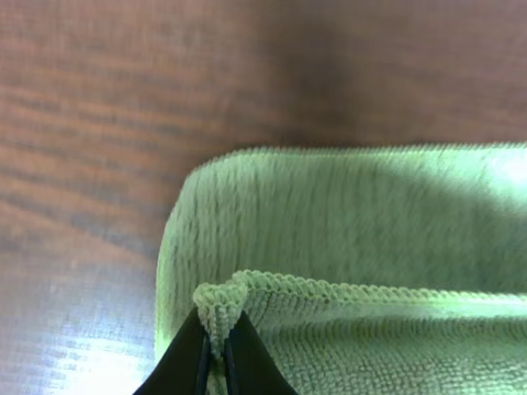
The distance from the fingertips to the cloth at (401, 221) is eleven centimetres.
